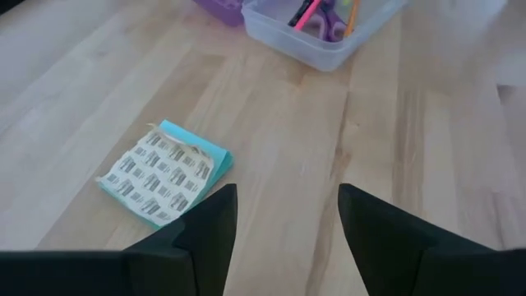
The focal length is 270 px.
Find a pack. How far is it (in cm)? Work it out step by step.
Location: (165, 172)
Edges: (129, 209), (200, 137)
Size in pixels = √((200 - 129)² + (209 - 137)²) = 101 px
True size ≈ 7.4 cm
Distance from the camera = focal length × true size / size in pixels = 270 × 7.4 / 101 = 19.8 cm
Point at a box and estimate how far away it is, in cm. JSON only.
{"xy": [320, 30], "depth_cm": 30.6}
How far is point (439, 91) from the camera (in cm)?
26.2
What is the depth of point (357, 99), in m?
0.259
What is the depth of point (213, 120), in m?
0.251
